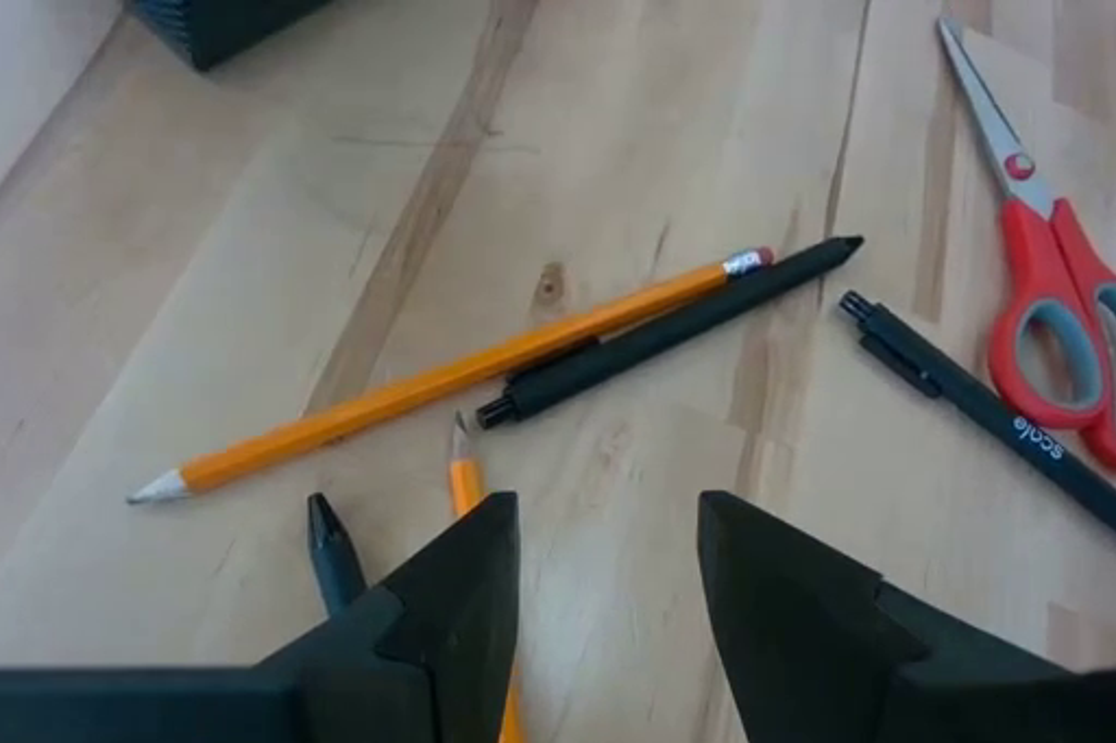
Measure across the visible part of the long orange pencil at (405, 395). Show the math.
Actual size ≈ 18.8 cm
Opposite edges: (129, 501), (772, 255)
Size in pixels = √((772 − 129)² + (501 − 255)²) = 688 px
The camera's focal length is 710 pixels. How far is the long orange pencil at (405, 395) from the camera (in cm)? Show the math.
Depth = focal length × actual size ÷ size in pixels = 710 × 18.8 ÷ 688 = 19.4 cm
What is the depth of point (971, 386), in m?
0.217
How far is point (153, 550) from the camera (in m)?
0.156
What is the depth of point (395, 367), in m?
0.185
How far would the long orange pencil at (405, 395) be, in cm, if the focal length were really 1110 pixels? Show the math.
Depth = focal length × actual size ÷ size in pixels = 1110 × 18.8 ÷ 688 = 30.3 cm
